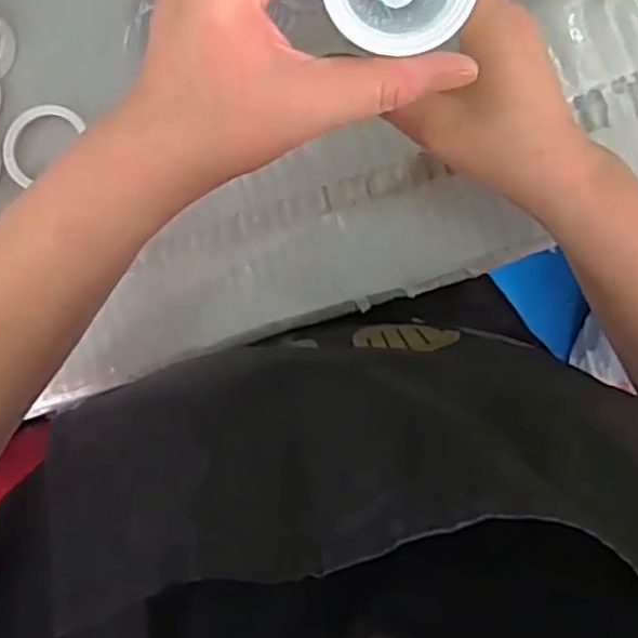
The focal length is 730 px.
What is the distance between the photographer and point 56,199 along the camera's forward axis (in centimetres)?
27.6

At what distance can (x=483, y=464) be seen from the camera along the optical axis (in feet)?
0.72

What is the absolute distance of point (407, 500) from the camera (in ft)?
0.70

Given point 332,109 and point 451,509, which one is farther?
point 332,109

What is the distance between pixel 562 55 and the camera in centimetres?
41.1

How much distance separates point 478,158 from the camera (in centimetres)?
32.1

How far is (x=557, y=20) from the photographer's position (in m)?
0.41

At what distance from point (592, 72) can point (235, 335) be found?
0.833 ft

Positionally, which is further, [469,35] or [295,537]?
[469,35]

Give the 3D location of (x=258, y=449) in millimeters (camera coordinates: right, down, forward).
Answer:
(-19, 38, 236)

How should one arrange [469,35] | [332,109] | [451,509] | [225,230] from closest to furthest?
[451,509], [332,109], [469,35], [225,230]

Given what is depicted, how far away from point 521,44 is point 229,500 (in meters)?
0.21

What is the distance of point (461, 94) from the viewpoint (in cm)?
30.8

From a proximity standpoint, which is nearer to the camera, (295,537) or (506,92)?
(295,537)

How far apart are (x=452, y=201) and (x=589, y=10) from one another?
13.9 centimetres

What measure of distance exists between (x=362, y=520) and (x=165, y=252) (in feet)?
0.81

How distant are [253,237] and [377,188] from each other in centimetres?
7.7

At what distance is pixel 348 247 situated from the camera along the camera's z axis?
1.363 ft

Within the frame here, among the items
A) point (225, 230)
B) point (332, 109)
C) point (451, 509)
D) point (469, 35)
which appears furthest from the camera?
point (225, 230)

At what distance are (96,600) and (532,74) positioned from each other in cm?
25.2

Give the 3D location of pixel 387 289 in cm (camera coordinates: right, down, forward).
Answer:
(3.8, -2.0, 41.6)

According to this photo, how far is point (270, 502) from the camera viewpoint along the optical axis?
0.22 m

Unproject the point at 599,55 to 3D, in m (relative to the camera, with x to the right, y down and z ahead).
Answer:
(0.162, -0.153, 0.408)
